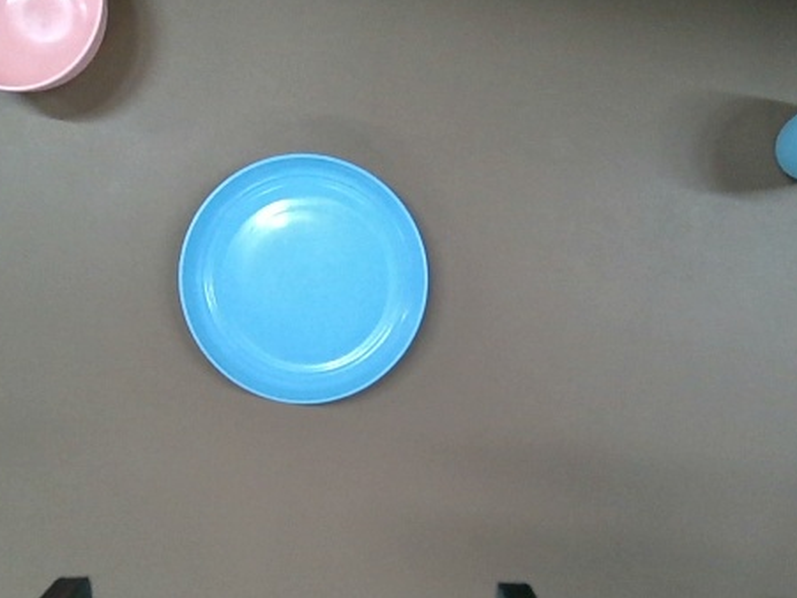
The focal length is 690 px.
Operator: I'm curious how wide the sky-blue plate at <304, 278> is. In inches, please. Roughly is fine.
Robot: around 8 inches
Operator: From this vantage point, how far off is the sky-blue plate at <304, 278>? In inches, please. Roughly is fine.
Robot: around 22 inches
